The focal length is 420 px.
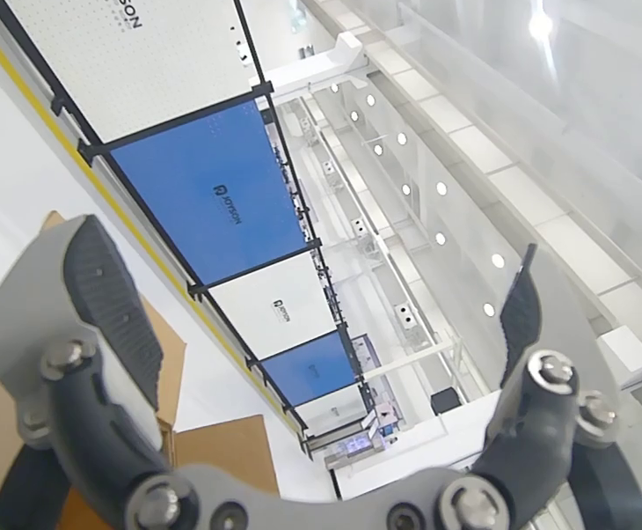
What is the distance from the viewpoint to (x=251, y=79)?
2.462 m

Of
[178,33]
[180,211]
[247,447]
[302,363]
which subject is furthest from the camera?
[302,363]

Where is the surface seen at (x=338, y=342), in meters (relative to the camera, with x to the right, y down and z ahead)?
(0.201, 0.882, 4.894)

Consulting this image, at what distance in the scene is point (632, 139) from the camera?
767.2 cm

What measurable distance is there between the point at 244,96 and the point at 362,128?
10.848m

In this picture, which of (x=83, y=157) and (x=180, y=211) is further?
(x=180, y=211)

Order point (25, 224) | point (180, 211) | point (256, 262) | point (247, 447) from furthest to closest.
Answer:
point (256, 262) > point (180, 211) > point (25, 224) > point (247, 447)

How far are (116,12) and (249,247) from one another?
190.0cm

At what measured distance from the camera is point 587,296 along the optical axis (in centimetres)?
818.5

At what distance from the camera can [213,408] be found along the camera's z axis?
10.699 feet

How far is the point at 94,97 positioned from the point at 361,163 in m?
10.813

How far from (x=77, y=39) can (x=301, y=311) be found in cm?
297.7

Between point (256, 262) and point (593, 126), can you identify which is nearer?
point (256, 262)

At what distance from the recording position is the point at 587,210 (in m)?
8.966

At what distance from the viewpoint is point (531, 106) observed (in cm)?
914.1

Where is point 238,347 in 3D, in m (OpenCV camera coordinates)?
(-0.865, 0.867, 4.526)

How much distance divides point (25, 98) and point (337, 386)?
189.75 inches

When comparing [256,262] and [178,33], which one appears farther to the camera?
[256,262]

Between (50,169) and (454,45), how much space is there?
1061.1cm

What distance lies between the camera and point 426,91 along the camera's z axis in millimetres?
11077

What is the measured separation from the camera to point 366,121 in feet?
41.530

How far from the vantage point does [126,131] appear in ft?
7.925

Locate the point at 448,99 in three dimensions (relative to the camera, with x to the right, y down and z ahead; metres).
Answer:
(3.443, -4.426, 10.951)
